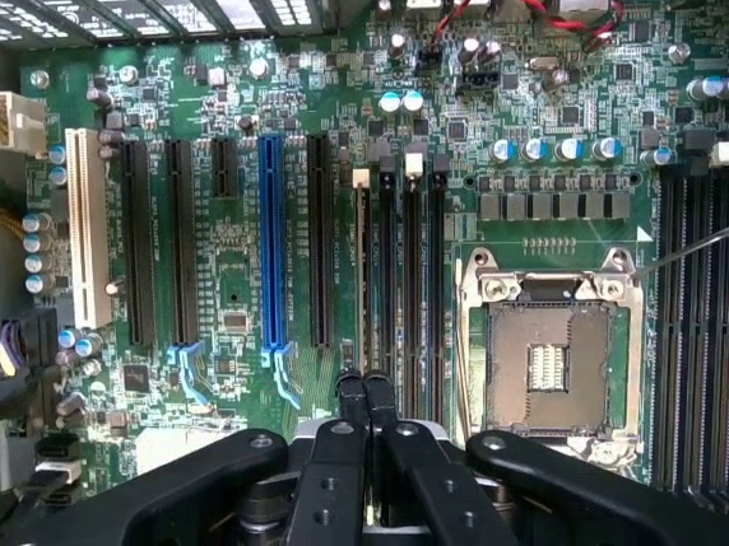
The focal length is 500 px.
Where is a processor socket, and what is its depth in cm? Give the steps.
Position in the image: (548, 362)
Edge pixels: (456, 348), (641, 348)
Size in pixels = 641 - 456 = 185 px
Physical size: about 7.7 cm
Distance from the camera = focal length * physical size / size in pixels = 500 * 7.7 / 185 = 20.8 cm
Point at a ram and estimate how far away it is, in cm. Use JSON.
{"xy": [363, 279], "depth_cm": 21.6}
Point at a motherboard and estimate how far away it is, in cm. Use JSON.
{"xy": [232, 266], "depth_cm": 22.3}
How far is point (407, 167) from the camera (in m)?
0.194
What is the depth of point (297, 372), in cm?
22.4
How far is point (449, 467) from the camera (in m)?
0.091
